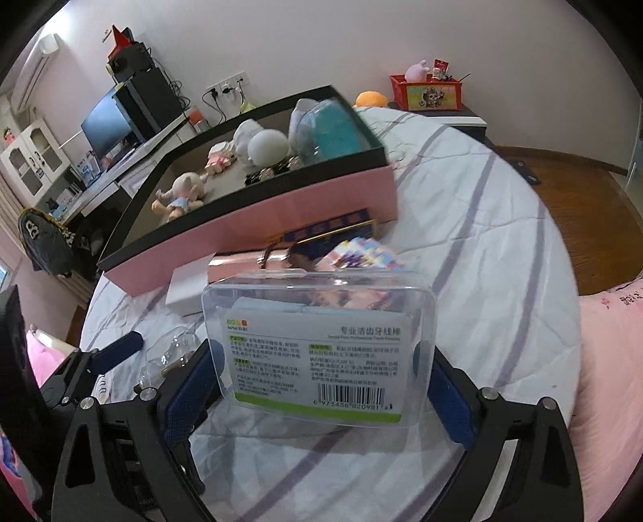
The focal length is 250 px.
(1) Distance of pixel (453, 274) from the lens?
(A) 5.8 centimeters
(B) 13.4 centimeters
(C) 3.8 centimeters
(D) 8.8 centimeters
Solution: B
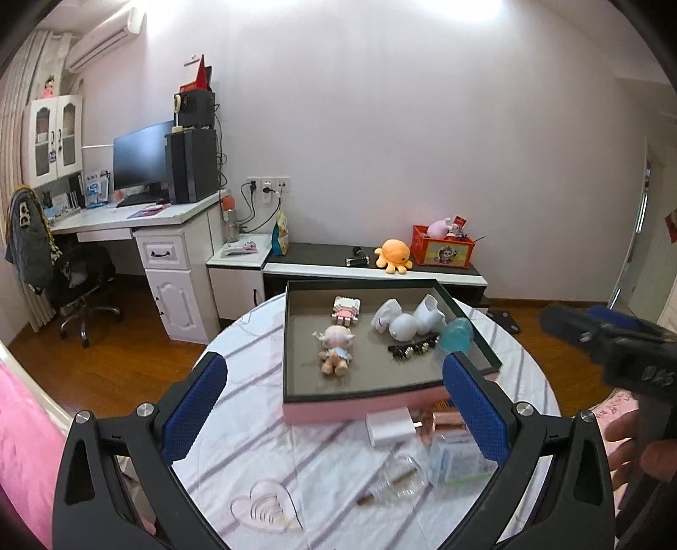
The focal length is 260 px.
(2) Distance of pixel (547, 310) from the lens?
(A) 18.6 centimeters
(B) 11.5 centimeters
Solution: B
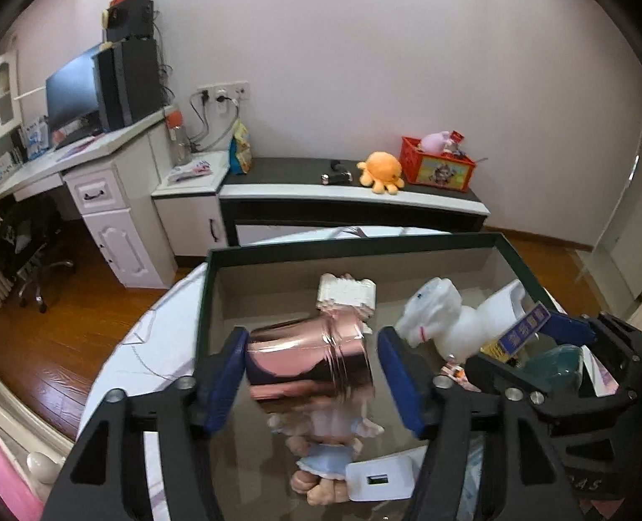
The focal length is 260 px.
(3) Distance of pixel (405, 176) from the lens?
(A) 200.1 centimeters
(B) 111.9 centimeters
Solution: B
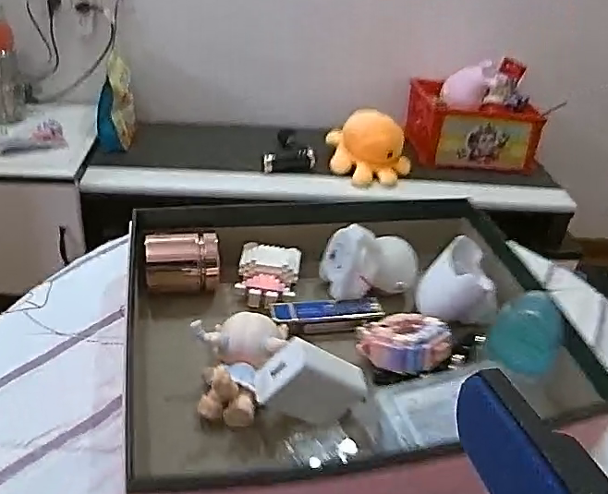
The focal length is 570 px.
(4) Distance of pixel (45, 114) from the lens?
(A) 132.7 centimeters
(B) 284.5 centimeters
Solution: A
